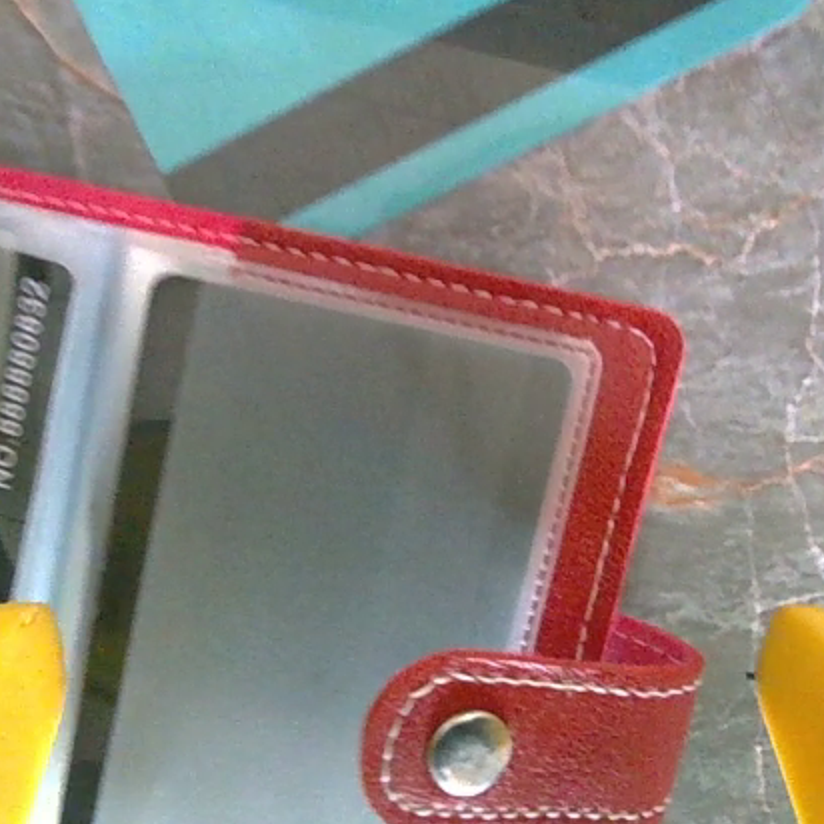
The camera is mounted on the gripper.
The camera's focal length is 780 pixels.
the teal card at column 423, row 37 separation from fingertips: 0.076 metres.
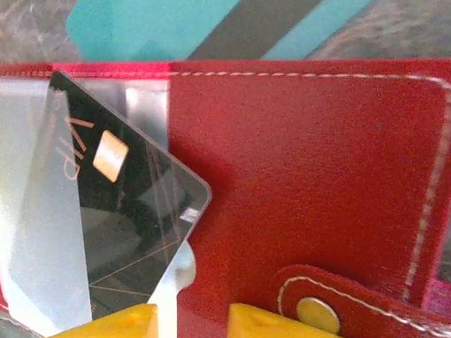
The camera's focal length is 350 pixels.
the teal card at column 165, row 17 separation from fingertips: 0.078 metres.
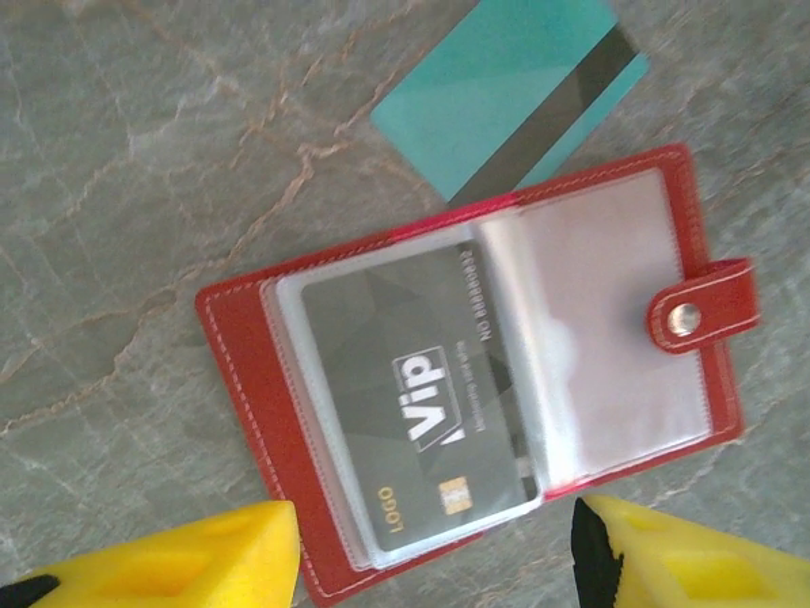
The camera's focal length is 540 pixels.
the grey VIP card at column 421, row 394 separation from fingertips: 0.067 metres.
